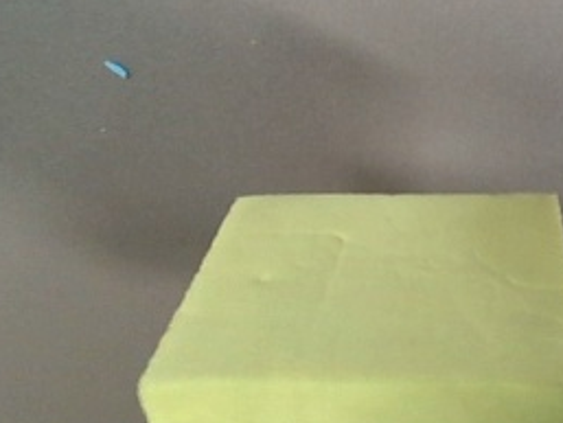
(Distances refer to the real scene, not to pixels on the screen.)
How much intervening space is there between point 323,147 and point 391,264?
9.6cm

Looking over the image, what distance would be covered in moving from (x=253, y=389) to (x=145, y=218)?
0.449 feet

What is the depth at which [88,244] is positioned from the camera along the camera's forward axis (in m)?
0.257

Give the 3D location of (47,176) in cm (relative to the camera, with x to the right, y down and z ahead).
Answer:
(-6.4, -1.1, 25.2)

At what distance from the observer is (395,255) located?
0.147m

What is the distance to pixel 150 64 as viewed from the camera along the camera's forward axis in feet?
0.773

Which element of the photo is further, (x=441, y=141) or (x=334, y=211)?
(x=441, y=141)

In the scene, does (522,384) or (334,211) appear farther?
(334,211)

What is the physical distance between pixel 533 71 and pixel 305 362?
0.129m

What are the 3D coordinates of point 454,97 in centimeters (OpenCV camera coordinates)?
(4.7, -3.1, 22.5)

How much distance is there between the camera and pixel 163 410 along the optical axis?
0.418 ft

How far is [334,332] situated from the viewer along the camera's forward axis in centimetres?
12.8

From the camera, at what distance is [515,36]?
21.6cm

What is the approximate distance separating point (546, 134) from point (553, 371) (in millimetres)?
125

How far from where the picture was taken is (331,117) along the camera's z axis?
233mm

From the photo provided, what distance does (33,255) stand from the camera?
0.261 meters

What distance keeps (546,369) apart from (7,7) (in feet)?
0.590

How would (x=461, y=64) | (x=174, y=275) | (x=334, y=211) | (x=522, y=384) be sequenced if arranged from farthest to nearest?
(x=174, y=275) > (x=461, y=64) > (x=334, y=211) > (x=522, y=384)

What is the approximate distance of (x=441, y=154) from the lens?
231 millimetres

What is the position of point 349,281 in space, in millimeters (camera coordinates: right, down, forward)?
(11, 11, 141)

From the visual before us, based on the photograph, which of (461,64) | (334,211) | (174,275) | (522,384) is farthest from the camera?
(174,275)
